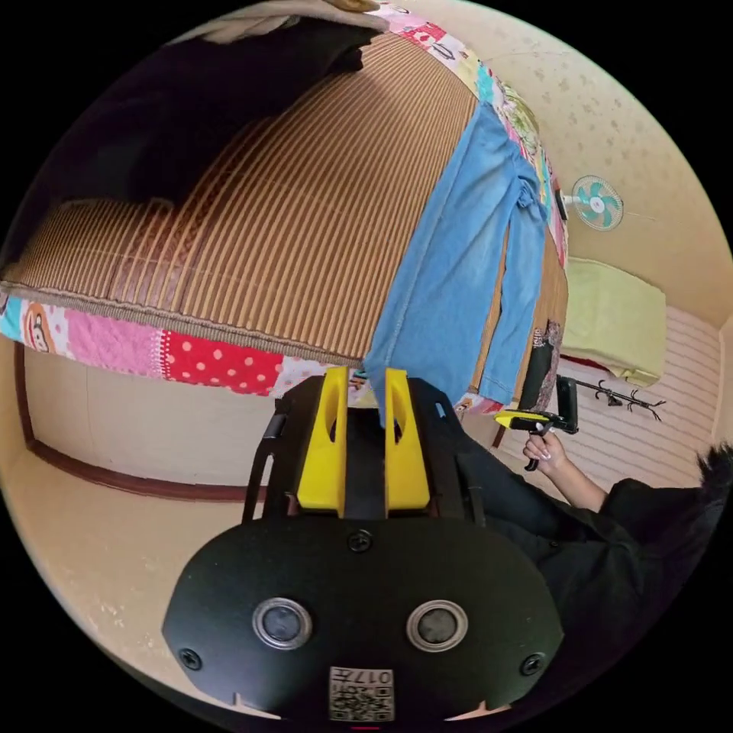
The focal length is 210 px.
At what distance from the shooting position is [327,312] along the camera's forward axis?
241 millimetres

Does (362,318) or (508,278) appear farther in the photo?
(508,278)

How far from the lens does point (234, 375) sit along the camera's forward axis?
215 millimetres

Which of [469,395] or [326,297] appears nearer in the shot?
[326,297]

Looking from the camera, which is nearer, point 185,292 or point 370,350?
point 185,292

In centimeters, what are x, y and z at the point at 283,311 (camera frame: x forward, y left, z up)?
(21.2, 9.3, 6.5)

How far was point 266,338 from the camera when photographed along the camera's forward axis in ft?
0.690

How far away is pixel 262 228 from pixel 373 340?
19.2 centimetres

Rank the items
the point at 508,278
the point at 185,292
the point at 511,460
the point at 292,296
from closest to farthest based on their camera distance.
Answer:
the point at 185,292 < the point at 292,296 < the point at 508,278 < the point at 511,460

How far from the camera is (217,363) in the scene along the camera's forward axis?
0.197 meters

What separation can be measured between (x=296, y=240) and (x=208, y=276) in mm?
99

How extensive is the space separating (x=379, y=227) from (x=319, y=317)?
0.148m

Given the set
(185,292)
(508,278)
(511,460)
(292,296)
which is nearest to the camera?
(185,292)

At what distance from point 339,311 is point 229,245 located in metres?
0.143

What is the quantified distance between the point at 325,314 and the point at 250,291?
0.089 m

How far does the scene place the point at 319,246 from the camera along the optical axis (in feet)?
0.701

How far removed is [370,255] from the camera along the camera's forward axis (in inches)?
9.94

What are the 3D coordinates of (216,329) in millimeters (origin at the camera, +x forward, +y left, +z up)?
(179, 154, 44)

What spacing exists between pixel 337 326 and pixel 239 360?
0.121 metres

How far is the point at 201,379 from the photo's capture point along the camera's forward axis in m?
0.199

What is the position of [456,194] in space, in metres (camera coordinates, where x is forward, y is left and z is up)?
(0.298, -0.159, 0.332)

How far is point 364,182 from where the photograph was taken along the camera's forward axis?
0.703 ft

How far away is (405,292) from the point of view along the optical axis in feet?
0.946
